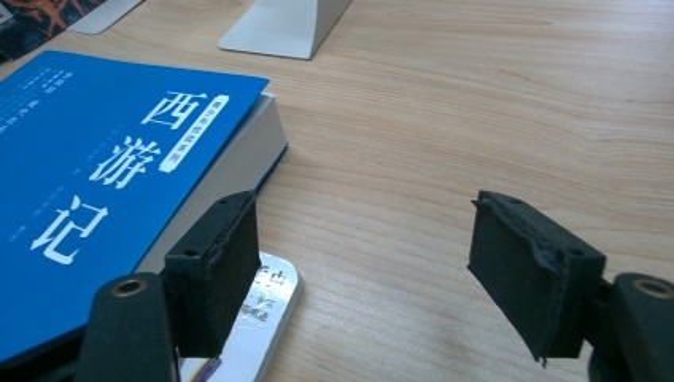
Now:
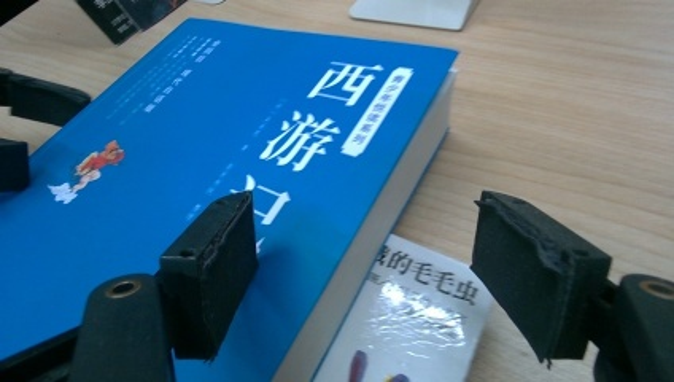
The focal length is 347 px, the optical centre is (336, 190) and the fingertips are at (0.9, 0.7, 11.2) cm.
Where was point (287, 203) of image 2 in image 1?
[105, 217]
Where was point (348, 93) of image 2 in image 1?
[175, 118]
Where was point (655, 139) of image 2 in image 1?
[440, 144]
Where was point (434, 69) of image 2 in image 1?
[246, 95]
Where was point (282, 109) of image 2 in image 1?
[117, 134]
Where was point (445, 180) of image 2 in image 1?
[281, 189]
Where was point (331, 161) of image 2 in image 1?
[148, 178]
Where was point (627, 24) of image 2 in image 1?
[433, 54]
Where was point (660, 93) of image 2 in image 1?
[448, 108]
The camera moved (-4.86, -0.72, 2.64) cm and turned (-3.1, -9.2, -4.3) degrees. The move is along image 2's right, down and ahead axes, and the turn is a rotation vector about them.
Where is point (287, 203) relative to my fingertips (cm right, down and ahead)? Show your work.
In image 1: (105, 217)
Lens distortion: small
Corrected for the turn = (105, 217) rotated by (3.1, 9.2, 4.3) degrees = (178, 183)
Disparity in x = 178 − 287 = -109 px
Pixels from centre = 178 − 336 = -158 px
Depth = (focal length × move right − pixels from centre × move ahead) / disparity = (347 × (-4.86) − (-158) × 2.64) / (-109) = (-1686.42 − (-417.12)) / (-109) = -1269.3 / (-109) = 11.6 cm
Right of the camera = (x − centre x) × depth / focal length = (287 − 336) × 11.6 / 347 = -1.6 cm
Down from the camera = (y − centre y) × depth / focal length = (203 − 190) × 11.6 / 347 = 0.4 cm
Offset = (right, down, depth) − fingertips = (-1.6, 0.4, 11.6) − (0.9, 0.7, 11.2) = (-2.5, -0.3, 0.4) cm
Would the fingertips close on that exact spot? maybe
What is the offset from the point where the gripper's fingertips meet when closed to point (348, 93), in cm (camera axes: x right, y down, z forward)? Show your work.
In image 1: (175, 118)
Lens distortion: small
Corrected for the turn = (175, 118) rotated by (3.1, 9.2, 4.3) degrees = (243, 93)
Disparity in x = 243 − 348 = -105 px
Pixels from centre = 243 − 336 = -93 px
Depth = (focal length × move right − pixels from centre × move ahead) / disparity = (347 × (-4.86) − (-93) × 2.64) / (-105) = (-1686.42 − (-245.52)) / (-105) = -1440.9 / (-105) = 13.7 cm
Right of the camera = (x − centre x) × depth / focal length = (348 − 336) × 13.7 / 347 = 0.5 cm
Down from the camera = (y − centre y) × depth / focal length = (93 − 190) × 13.7 / 347 = -3.8 cm
Offset = (right, down, depth) − fingertips = (0.5, -3.8, 13.7) − (0.9, 0.7, 11.2) = (-0.4, -4.5, 2.5) cm
Would the fingertips close on that exact spot? no
